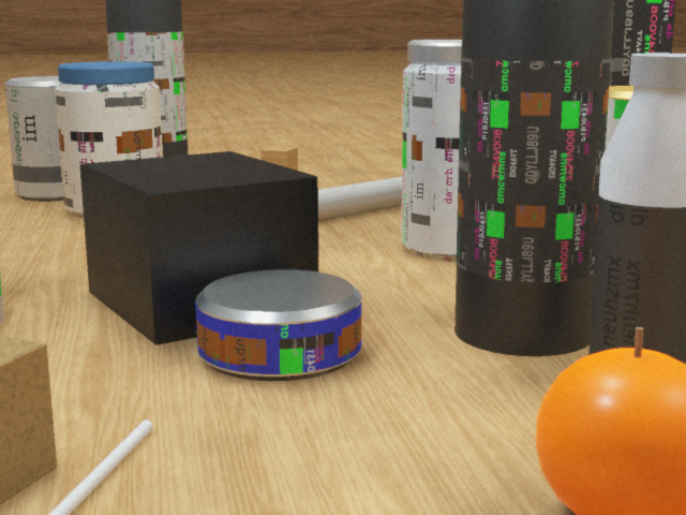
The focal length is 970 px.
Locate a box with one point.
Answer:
[190,232]

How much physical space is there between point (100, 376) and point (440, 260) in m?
0.288

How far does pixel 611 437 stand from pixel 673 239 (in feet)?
0.456

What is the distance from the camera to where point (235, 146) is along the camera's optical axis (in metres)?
1.261

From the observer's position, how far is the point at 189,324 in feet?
1.740

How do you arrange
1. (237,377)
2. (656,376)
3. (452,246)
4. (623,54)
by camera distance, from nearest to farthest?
1. (656,376)
2. (237,377)
3. (452,246)
4. (623,54)

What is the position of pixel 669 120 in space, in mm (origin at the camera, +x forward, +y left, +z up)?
(412, -139, 58)

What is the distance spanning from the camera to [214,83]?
7.519ft

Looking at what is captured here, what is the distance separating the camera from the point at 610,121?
63.4 centimetres

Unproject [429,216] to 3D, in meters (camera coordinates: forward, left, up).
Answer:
(0.682, -0.061, 0.029)

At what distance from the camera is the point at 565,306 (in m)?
0.499

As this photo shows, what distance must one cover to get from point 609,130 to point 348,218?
0.265 metres

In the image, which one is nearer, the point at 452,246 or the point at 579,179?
the point at 579,179

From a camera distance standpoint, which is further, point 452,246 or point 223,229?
point 452,246

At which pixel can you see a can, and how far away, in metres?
[279,324], 0.461 metres

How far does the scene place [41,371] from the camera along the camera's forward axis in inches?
14.58

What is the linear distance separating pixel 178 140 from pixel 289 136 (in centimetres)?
35.3

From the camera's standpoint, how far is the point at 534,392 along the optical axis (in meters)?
0.456

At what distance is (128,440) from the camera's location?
397mm
